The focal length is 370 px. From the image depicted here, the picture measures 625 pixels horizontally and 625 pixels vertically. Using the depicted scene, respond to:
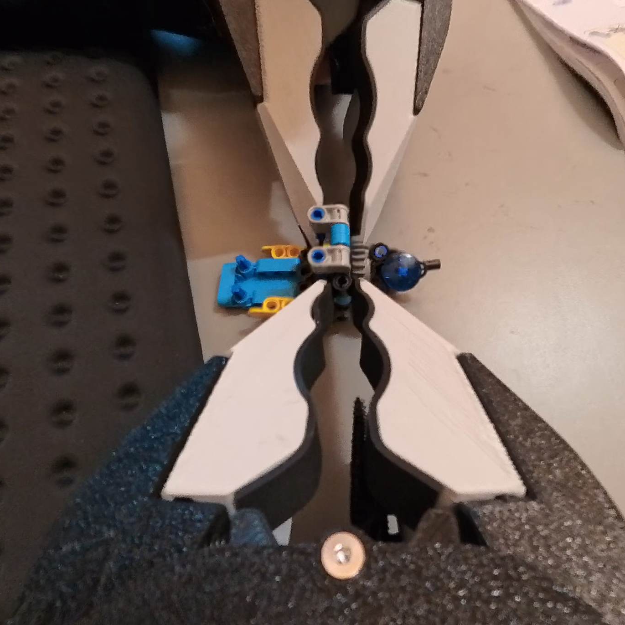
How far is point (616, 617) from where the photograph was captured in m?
0.04

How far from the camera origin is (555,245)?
18.3 centimetres

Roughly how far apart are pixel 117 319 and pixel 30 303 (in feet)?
0.12

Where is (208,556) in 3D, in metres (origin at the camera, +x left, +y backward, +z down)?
(0.014, -0.052, 0.034)

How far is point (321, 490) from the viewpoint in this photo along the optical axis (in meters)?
0.15

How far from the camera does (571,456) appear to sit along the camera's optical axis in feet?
0.21

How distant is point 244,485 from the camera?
0.07m

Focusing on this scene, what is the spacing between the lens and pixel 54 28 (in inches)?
9.38

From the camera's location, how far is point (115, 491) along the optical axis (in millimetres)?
67

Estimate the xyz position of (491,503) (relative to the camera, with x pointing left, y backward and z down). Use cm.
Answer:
(-3.1, -5.9, 3.2)

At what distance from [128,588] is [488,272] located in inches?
7.27

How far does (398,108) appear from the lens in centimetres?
15.6

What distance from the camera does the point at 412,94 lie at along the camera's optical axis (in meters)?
0.15

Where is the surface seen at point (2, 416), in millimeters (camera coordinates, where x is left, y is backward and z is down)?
(116, -152, 40)

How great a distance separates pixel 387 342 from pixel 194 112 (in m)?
0.22

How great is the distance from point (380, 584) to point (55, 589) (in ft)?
0.15
